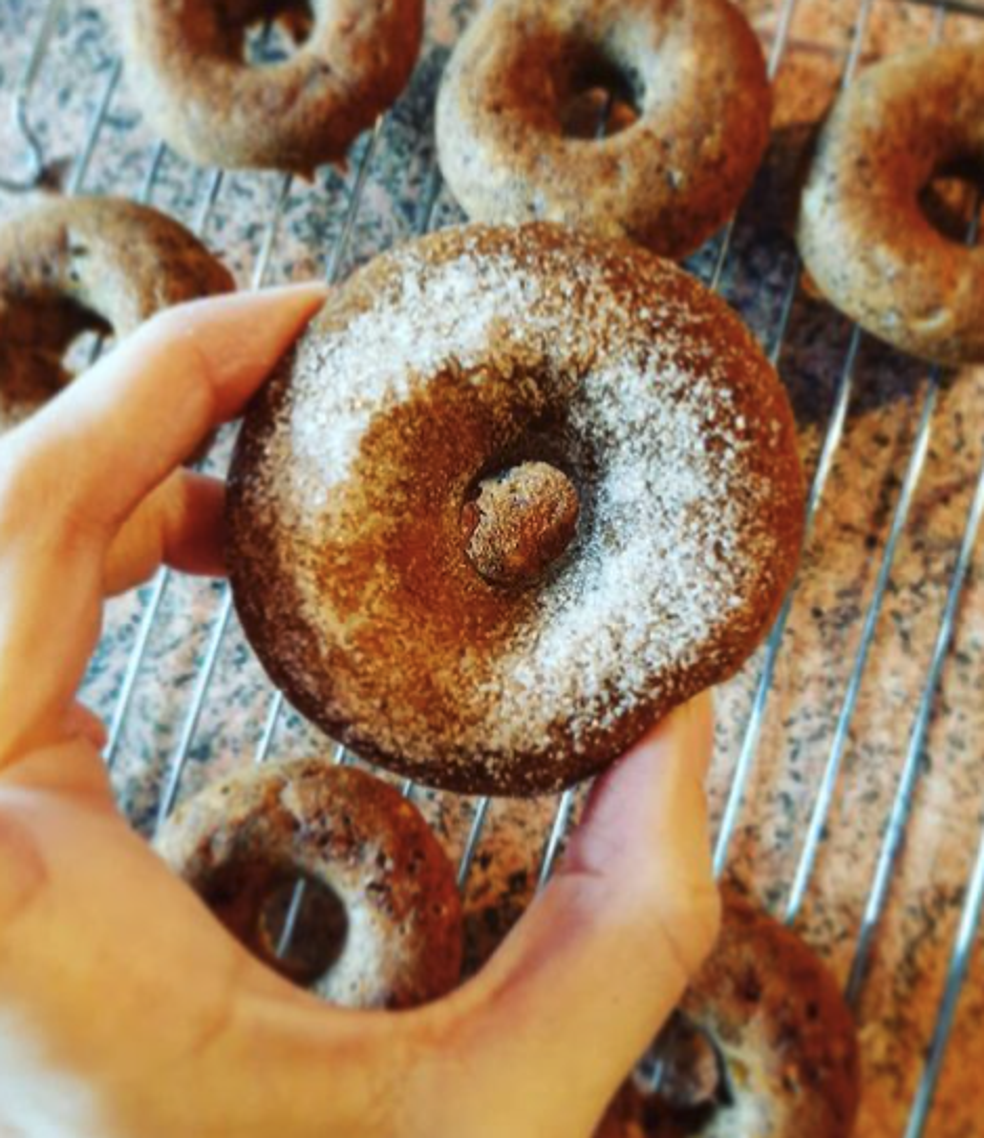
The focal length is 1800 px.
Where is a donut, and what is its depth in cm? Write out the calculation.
Position in the image: (494, 500)
Edge pixels: (280, 685), (741, 328)
Apparent size = sqrt((741 - 280)**2 + (685 - 328)**2) = 583 px
Actual size ~ 8.0 cm
Depth = focal length * actual size / apparent size = 1800 * 8.0 / 583 = 24.7 cm
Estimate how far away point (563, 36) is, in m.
0.30
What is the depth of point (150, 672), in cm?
31.8
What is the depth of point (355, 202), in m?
0.32
